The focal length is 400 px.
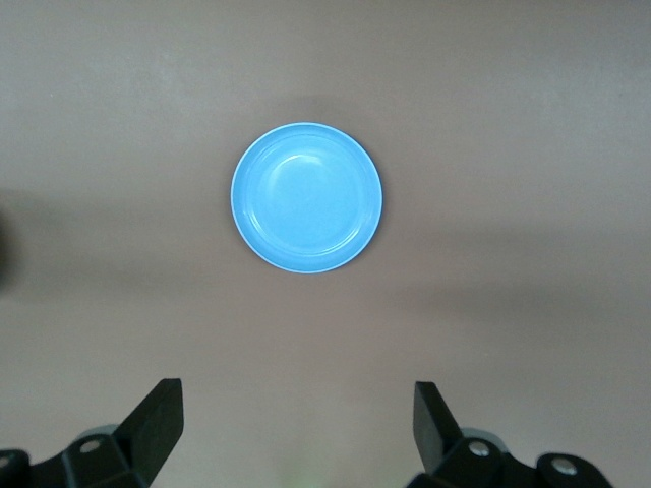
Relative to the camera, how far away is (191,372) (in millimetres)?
618

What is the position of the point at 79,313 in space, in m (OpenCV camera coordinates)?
(-0.383, 0.105, 0.603)

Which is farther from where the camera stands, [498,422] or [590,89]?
[498,422]

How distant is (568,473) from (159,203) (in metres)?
0.559

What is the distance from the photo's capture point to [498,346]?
22.74 inches

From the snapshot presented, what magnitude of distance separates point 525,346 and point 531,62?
1.274ft

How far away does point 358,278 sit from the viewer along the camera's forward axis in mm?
563

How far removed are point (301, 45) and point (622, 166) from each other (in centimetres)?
44.2

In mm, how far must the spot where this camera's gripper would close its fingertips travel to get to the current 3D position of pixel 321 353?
445

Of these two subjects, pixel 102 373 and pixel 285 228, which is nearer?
pixel 285 228

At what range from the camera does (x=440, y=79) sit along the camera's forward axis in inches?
19.45

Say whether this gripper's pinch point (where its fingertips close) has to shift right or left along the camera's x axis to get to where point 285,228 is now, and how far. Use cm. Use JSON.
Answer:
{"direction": "left", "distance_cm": 4.8}

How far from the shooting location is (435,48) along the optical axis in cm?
48.6

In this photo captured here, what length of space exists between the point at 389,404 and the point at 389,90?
1.505ft

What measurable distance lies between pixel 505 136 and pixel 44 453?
891 millimetres

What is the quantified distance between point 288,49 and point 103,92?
0.836 feet

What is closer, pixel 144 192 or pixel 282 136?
pixel 282 136

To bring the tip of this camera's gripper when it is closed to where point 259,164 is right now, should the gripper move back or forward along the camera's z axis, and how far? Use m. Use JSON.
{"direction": "forward", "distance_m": 0.357}

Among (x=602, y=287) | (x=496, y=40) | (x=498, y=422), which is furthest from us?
(x=498, y=422)

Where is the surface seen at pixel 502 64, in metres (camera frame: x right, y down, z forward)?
(0.218, -0.226, 0.486)

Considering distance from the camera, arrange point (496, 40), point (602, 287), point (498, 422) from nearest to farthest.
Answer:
1. point (496, 40)
2. point (602, 287)
3. point (498, 422)

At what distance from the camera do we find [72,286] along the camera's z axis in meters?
0.592

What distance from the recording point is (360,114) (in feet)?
1.671

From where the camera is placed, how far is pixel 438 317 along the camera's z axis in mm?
572

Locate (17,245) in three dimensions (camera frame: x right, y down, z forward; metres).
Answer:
(-0.462, 0.000, 0.580)

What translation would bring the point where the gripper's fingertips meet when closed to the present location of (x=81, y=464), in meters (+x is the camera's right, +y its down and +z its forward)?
(-0.051, -0.005, -0.066)

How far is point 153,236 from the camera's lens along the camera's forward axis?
1.857 ft
